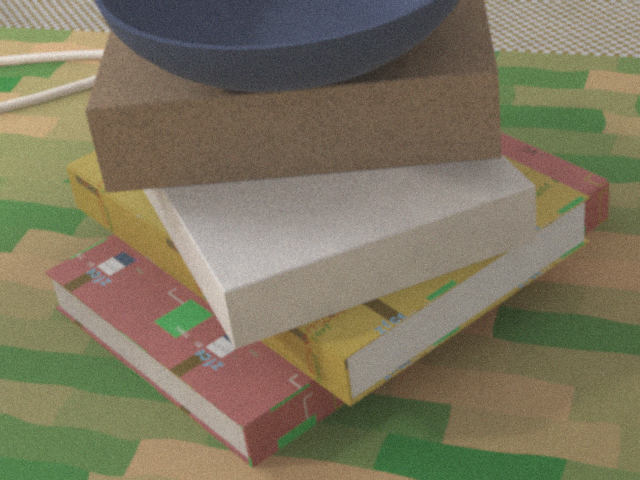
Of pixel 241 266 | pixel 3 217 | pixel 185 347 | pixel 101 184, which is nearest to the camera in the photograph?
pixel 241 266

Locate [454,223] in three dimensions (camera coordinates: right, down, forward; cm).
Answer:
(6.0, -0.7, 58.2)

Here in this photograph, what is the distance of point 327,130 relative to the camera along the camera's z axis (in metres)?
0.601

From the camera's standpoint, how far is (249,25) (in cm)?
63.6

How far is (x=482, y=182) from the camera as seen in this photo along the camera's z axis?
0.595m

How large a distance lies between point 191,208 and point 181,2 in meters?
0.111

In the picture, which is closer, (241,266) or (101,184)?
(241,266)

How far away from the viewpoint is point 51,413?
63.0 centimetres

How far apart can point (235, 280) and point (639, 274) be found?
22.7 centimetres

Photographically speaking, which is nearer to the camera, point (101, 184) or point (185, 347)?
point (185, 347)

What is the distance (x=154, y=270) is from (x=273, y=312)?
124mm

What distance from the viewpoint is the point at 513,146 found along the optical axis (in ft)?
2.384

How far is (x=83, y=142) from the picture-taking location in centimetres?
83.4

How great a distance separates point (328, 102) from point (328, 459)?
16.2 cm

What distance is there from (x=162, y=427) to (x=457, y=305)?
0.151 meters

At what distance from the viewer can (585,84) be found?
2.692 ft

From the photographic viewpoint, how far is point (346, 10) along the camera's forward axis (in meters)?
0.637

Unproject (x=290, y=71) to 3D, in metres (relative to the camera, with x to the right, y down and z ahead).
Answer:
(-0.012, -0.070, 0.537)

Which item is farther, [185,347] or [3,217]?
[3,217]

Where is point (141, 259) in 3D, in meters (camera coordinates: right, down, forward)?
(-0.094, 0.010, 0.681)

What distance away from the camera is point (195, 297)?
0.650 m

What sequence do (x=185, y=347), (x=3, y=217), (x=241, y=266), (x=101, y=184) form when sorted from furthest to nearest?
1. (x=3, y=217)
2. (x=101, y=184)
3. (x=185, y=347)
4. (x=241, y=266)

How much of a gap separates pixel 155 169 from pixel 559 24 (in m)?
1.892
